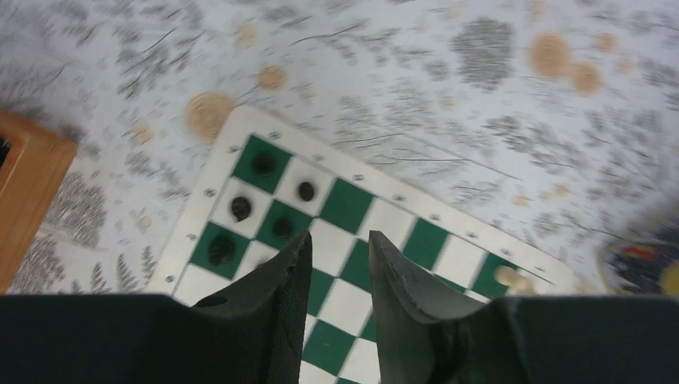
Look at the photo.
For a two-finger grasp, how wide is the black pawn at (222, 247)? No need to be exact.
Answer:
0.02 meters
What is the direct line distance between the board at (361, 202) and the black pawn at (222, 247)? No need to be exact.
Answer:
0.11 meters
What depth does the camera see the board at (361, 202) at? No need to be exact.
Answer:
0.28 meters
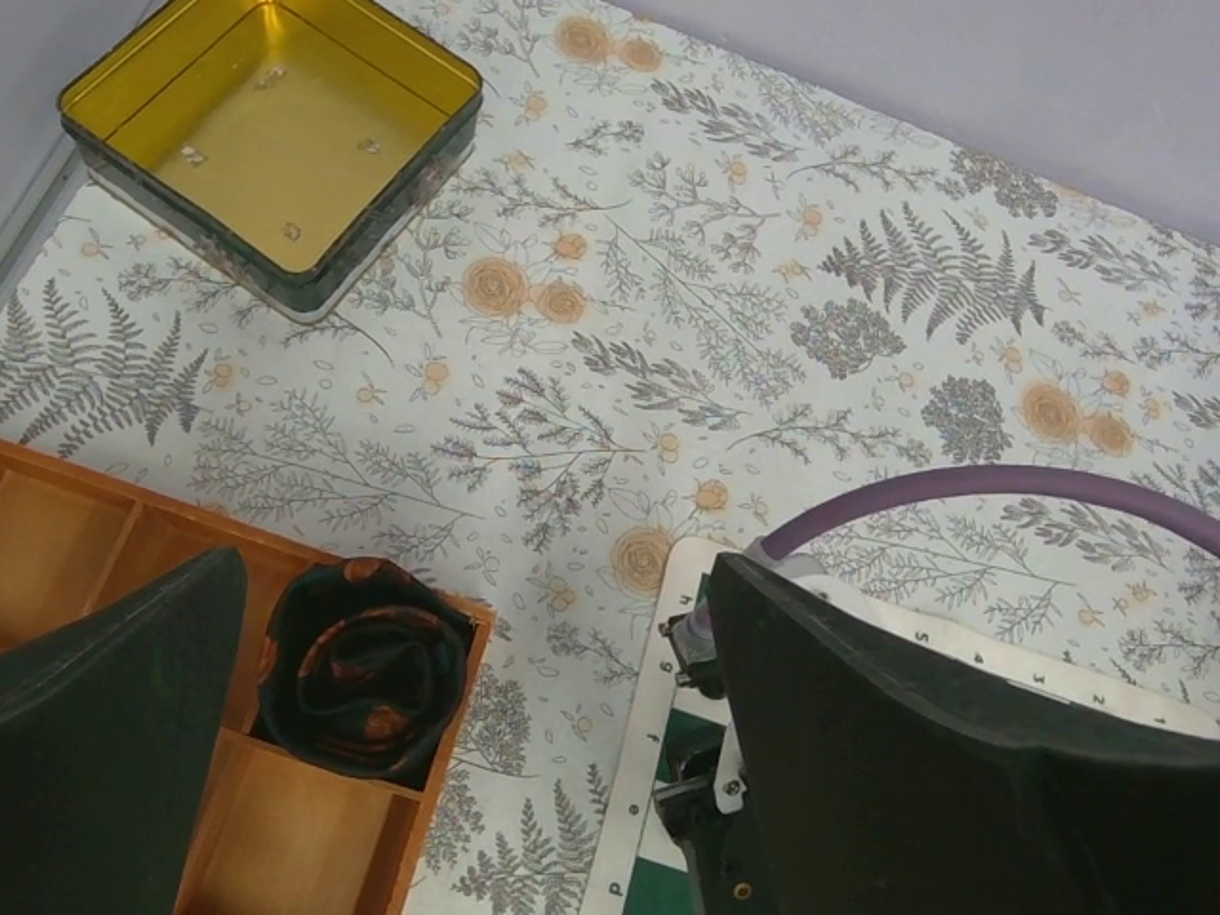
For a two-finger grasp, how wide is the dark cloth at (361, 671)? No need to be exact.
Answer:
0.09 meters
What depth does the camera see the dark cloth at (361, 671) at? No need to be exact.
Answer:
0.36 meters
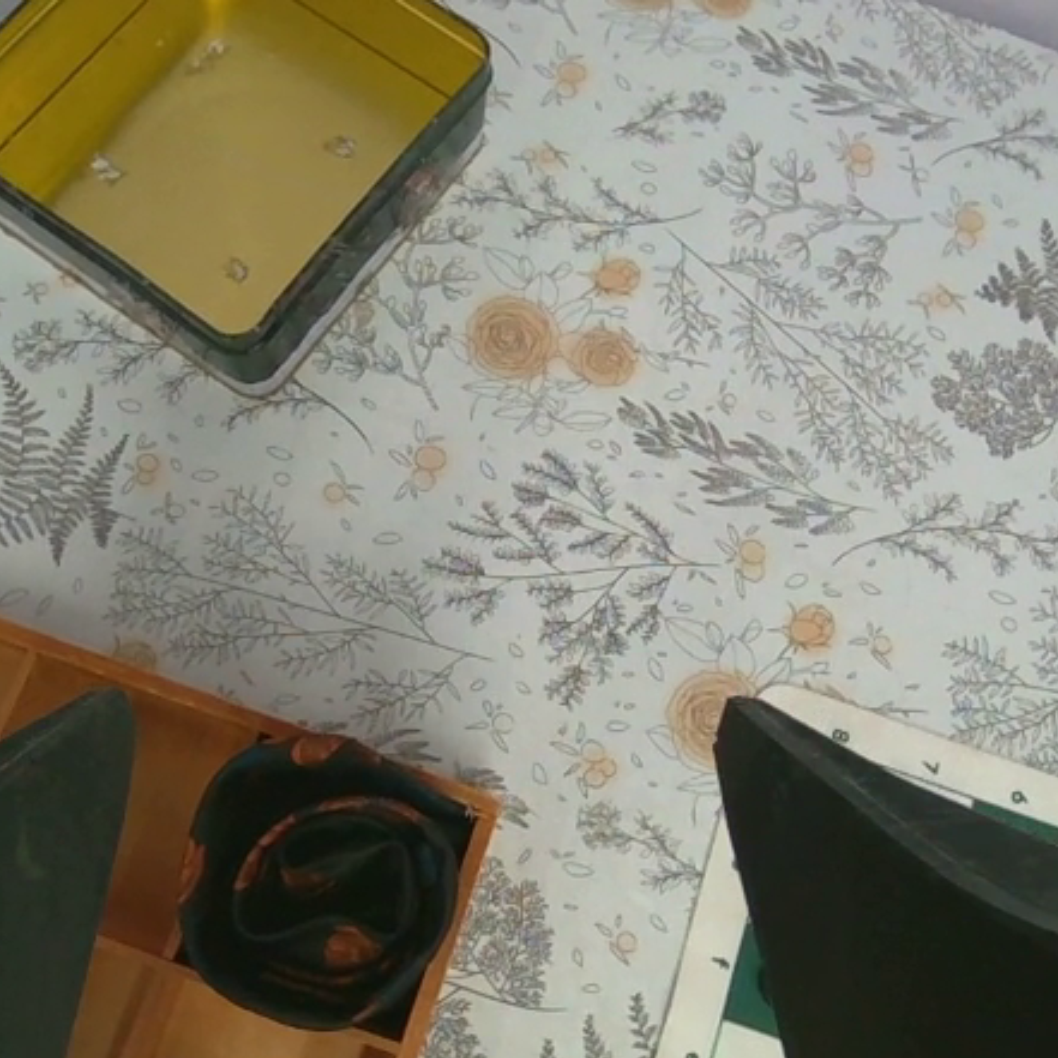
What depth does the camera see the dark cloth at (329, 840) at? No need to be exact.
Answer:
0.34 meters
